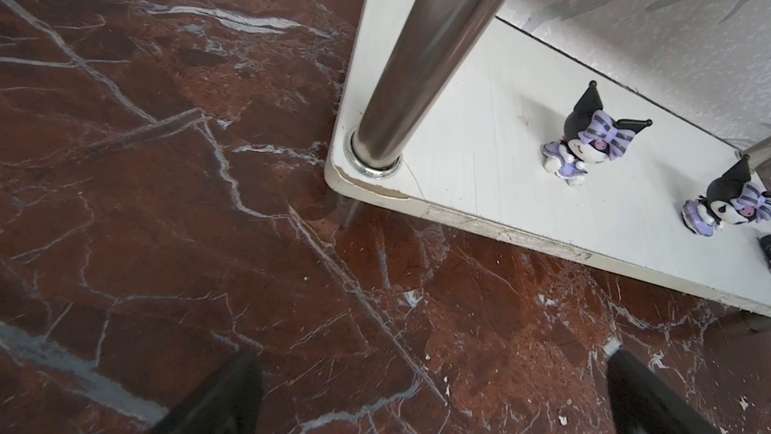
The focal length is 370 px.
left or right from the fingertips to the dark figurine at (595, 140) = Right.
forward gap from the gripper tips along the approach axis to the dark figurine at (595, 140) = 0.15 m.
